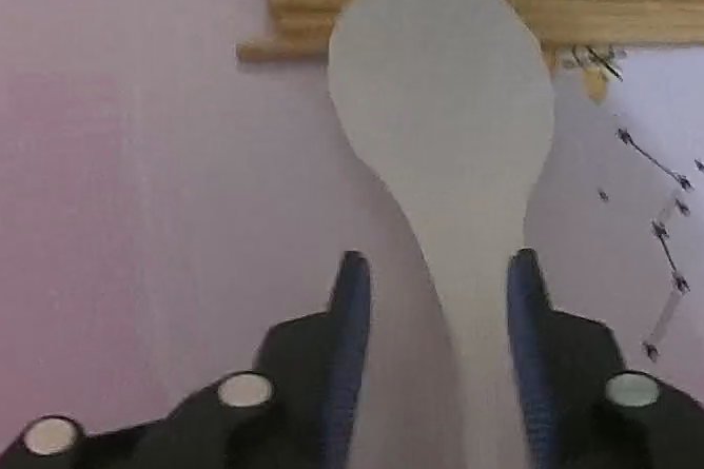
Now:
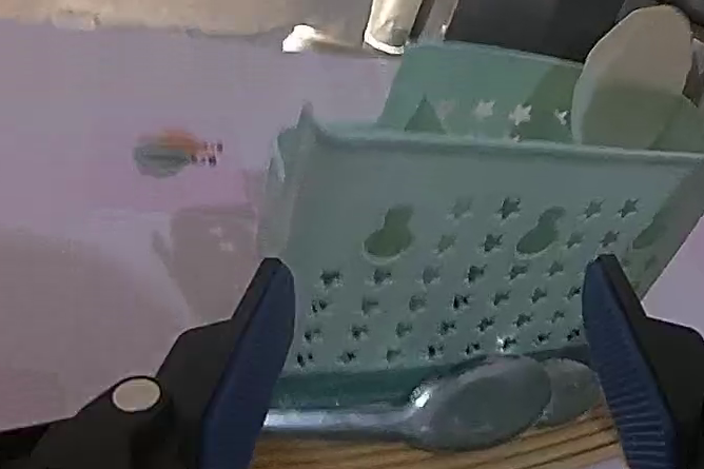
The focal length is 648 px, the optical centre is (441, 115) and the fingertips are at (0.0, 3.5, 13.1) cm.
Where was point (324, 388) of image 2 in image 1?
out of view
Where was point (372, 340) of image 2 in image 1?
out of view
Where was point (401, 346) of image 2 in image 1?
out of view
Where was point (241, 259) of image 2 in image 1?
out of view
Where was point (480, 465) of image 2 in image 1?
[613, 17]
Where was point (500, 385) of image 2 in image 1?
out of view
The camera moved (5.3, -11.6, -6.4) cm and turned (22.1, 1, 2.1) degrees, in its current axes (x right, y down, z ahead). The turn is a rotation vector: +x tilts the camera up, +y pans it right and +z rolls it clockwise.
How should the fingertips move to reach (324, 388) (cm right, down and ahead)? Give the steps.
Same point in image 1: out of view, so can't triangulate
Depth ≈ 25.0 cm
Right of the camera ≈ -4.9 cm
Down from the camera ≈ 11.4 cm
From the fingertips = (right, down, depth) - fingertips = (-4.9, 11.4, 25.0) - (0.0, 3.5, 13.1) = (-4.9, 7.9, 11.9) cm
Between the fingers? no
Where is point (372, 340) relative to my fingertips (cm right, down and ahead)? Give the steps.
Same point in image 1: out of view, so can't triangulate
Depth ≈ 24.5 cm
Right of the camera ≈ -2.7 cm
Down from the camera ≈ 8.9 cm
From the fingertips = (right, down, depth) - fingertips = (-2.7, 8.9, 24.5) - (0.0, 3.5, 13.1) = (-2.7, 5.4, 11.4) cm
Between the fingers? no
